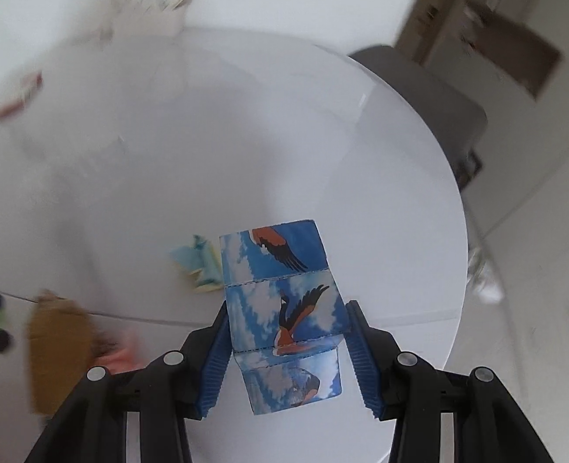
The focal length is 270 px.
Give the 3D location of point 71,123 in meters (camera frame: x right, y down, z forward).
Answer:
(-0.344, -0.177, 0.310)

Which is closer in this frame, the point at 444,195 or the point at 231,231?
the point at 231,231

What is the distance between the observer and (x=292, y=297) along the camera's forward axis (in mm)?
111

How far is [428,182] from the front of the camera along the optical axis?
15.46 inches

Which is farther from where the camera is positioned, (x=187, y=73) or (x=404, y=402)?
(x=187, y=73)

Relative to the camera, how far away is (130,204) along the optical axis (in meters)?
0.26

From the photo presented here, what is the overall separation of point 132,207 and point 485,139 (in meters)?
2.06

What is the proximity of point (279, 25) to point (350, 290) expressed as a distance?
75.7cm

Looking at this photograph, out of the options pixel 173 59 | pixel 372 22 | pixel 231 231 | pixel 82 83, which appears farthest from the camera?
pixel 372 22

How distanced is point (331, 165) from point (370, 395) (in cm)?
31.7

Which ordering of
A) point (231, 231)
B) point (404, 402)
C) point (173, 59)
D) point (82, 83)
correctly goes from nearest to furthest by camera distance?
point (404, 402) → point (231, 231) → point (82, 83) → point (173, 59)

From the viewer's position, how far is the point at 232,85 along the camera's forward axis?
43.0cm

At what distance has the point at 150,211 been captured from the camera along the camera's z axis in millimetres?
258

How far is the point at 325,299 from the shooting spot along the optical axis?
0.11 m

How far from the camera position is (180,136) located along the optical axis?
0.33 m

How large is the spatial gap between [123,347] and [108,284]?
6.3 centimetres

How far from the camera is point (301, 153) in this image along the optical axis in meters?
0.35

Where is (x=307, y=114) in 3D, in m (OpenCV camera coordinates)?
(0.036, -0.194, 0.417)

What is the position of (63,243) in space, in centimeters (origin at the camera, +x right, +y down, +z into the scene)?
(-23.0, 1.0, 21.2)

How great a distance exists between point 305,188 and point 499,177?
175.6 centimetres

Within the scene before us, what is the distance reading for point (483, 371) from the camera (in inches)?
2.28

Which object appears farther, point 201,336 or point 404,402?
point 201,336

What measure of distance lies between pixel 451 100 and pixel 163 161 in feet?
2.27
